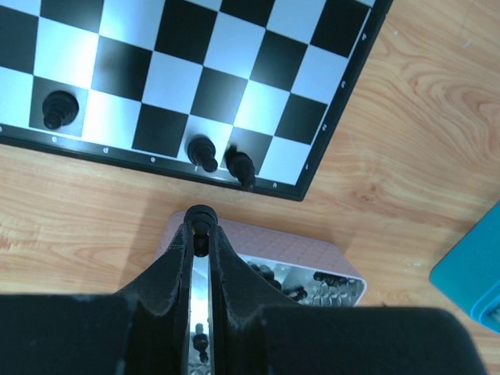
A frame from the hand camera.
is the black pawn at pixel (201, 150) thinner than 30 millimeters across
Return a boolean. True
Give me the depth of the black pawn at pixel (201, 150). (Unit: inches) 8.7 inches.
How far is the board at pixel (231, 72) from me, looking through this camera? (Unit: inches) 8.5 inches.
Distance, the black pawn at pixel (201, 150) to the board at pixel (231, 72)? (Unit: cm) 5.3 centimeters.
